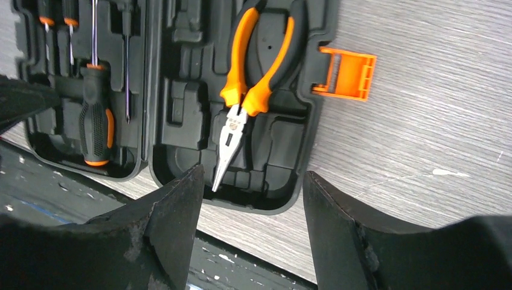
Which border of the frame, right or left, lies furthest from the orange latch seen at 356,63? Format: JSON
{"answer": "left"}
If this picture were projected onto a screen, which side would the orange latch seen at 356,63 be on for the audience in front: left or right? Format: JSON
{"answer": "right"}
